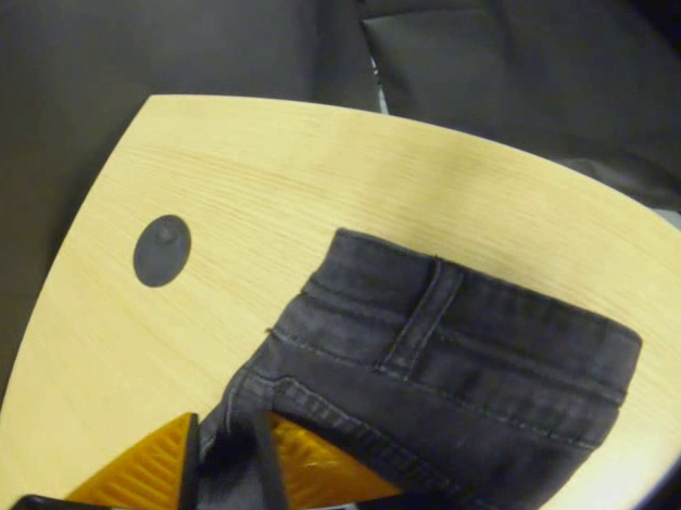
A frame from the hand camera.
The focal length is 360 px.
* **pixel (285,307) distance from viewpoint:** 17.3 cm
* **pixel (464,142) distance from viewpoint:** 18.4 cm
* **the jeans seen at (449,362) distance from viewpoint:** 13.6 cm
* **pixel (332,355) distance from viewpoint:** 15.3 cm
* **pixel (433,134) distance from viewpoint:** 19.2 cm
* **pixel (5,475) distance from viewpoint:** 19.3 cm
